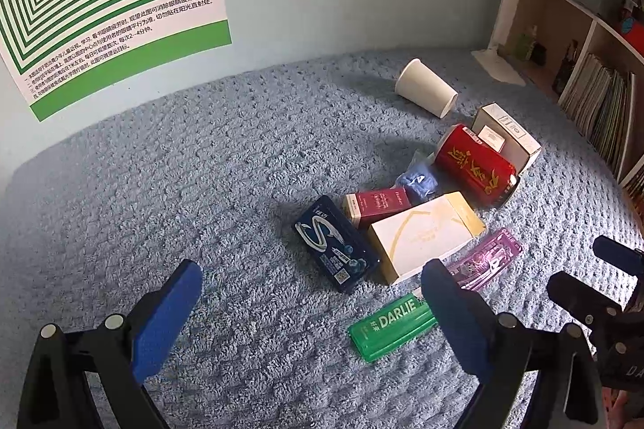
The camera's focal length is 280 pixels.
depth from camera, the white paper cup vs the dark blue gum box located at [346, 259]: farther
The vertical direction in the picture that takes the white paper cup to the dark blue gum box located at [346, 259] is down.
